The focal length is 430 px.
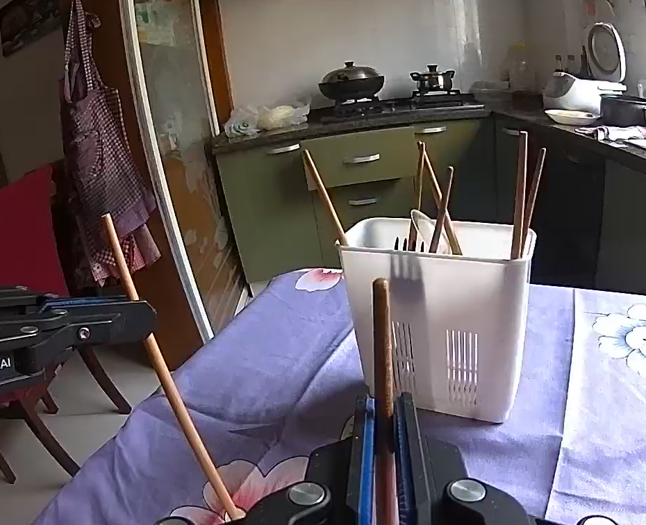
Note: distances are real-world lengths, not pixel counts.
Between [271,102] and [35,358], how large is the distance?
2356 millimetres

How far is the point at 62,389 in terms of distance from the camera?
173.3 cm

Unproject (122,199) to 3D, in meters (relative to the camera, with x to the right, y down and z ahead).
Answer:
(-0.672, -0.221, 1.315)

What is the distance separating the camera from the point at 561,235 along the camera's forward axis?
1.323 metres

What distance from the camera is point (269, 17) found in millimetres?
2090

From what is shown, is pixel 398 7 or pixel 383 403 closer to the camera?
pixel 383 403

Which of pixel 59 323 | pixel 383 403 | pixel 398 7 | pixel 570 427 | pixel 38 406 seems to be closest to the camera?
pixel 383 403

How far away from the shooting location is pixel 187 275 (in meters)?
1.453

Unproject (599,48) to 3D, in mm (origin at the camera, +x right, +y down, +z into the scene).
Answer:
(1100, -938, 1352)

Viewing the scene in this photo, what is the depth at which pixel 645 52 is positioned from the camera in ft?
3.988

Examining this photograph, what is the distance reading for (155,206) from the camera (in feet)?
4.606

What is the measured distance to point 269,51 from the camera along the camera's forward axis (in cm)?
216.9

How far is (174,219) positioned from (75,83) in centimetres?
61.1

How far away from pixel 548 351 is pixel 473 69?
2.255 m

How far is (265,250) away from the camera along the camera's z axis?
2.085 meters

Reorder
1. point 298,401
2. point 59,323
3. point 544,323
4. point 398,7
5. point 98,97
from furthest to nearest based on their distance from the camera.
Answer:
point 398,7
point 98,97
point 544,323
point 298,401
point 59,323

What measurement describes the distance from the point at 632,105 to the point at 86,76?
177.6 cm

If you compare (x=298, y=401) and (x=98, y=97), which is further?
(x=98, y=97)

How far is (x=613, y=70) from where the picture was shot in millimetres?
1306

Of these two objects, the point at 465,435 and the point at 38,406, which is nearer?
the point at 465,435

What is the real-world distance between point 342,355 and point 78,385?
71.63 inches

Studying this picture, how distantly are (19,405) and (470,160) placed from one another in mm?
2016

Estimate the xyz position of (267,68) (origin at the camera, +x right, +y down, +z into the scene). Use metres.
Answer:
(-0.333, -1.082, 2.207)
